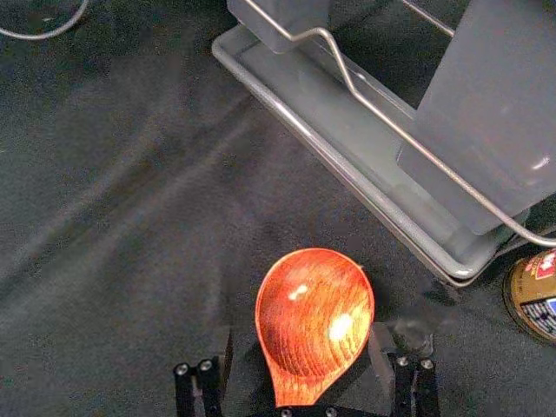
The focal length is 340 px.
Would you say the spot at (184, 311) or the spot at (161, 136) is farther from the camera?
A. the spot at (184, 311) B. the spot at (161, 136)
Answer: B
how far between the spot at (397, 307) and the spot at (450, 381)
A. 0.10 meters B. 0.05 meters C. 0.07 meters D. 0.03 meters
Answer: B
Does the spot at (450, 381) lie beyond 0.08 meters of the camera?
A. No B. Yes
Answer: B
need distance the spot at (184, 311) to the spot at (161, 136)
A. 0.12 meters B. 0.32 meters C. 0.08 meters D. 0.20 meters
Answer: A
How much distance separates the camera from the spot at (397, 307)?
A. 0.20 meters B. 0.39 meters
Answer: A
